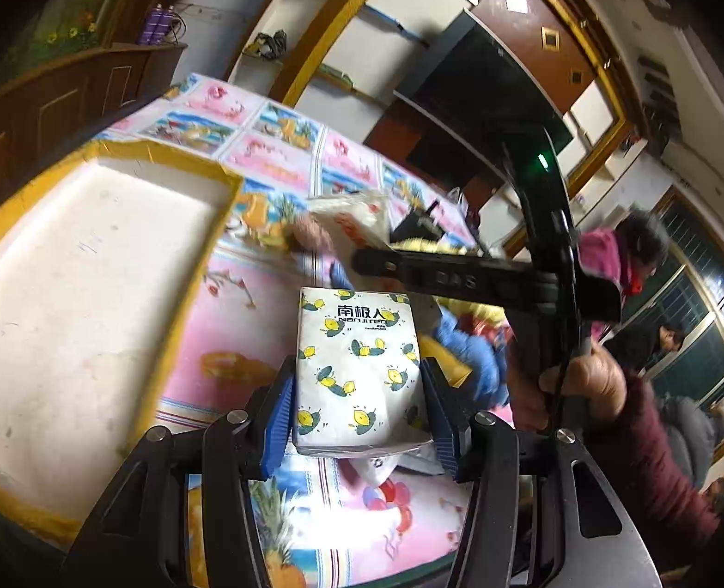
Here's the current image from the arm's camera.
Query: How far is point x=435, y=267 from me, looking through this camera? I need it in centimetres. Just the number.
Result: 14.4
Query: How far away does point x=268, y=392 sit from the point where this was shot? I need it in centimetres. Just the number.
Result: 9.1
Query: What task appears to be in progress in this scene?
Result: Picking up and moving a patterned package.
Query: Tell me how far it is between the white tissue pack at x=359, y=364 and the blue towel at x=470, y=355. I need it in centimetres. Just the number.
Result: 17.1
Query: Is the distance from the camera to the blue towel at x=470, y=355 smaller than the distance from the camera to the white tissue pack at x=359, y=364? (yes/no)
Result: no
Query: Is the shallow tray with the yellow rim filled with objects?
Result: No, it appears empty.
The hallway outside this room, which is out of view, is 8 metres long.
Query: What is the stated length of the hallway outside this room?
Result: The hallway is stated to be 8 metres long.
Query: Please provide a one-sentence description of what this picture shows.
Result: A black gripper holds a white package with a yellow and green pattern above a table with a colourful printed cover, with a shallow tray and a pile of assorted items nearby and people in the background.
